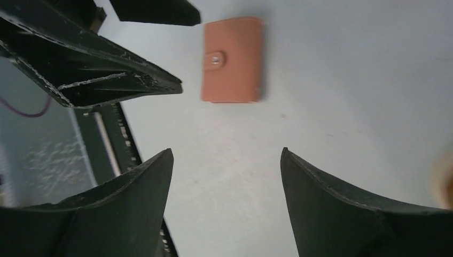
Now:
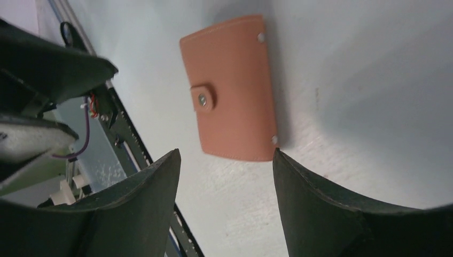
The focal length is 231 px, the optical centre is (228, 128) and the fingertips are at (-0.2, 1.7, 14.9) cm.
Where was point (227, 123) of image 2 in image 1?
[230, 76]
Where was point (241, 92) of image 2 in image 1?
[245, 57]
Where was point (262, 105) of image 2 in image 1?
[255, 66]
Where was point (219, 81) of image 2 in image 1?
[231, 50]
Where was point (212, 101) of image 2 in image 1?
[223, 62]
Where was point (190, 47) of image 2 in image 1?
[211, 29]
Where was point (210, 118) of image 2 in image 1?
[217, 73]
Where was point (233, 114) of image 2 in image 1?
[236, 70]
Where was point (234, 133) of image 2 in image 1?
[233, 82]
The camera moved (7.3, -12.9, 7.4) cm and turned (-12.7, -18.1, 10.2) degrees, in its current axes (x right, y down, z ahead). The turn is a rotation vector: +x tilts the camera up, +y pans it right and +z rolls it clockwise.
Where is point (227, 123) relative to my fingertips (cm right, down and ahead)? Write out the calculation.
In image 1: (230, 76)
Lens distortion: small
With the camera's turn undone = (230, 76) rotated by (12.7, 18.1, -10.2) degrees = (293, 7)
Shift in y = 7 - 123 = -116 px
Pixels from centre = 7 - 128 = -121 px
Depth = (focal length * move down - pixels from centre * move ahead) / shift = (231 * (-12.9) - (-121) * 7.4) / (-116) = (-2979.9 - (-895.4)) / (-116) = -2084.5 / (-116) = 18.0 cm
Right of the camera = (x - centre x) * depth / focal length = (227 - 228) * 18.0 / 231 = -0.1 cm
Down from the camera = (y - centre y) * depth / focal length = (123 - 128) * 18.0 / 231 = -0.4 cm
Offset = (right, down, depth) - fingertips = (-0.1, -0.4, 18.0) - (-0.2, 1.7, 14.9) = (0.1, -2.1, 3.1) cm
Would the fingertips close on that exact spot? no
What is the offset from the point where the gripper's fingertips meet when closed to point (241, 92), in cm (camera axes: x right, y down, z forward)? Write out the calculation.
In image 1: (245, 57)
Lens distortion: small
With the camera's turn undone = (245, 57) rotated by (12.7, 18.1, -10.2) degrees = (308, -22)
Shift in y = -22 - 92 = -114 px
Pixels from centre = -22 - 128 = -150 px
Depth = (focal length * move down - pixels from centre * move ahead) / shift = (231 * (-12.9) - (-150) * 7.4) / (-114) = (-2979.9 - (-1110)) / (-114) = -1869.9 / (-114) = 16.4 cm
Right of the camera = (x - centre x) * depth / focal length = (241 - 228) * 16.4 / 231 = 0.9 cm
Down from the camera = (y - centre y) * depth / focal length = (92 - 128) * 16.4 / 231 = -2.6 cm
Offset = (right, down, depth) - fingertips = (0.9, -2.6, 16.4) - (-0.2, 1.7, 14.9) = (1.1, -4.3, 1.5) cm
Would the fingertips close on that exact spot? no
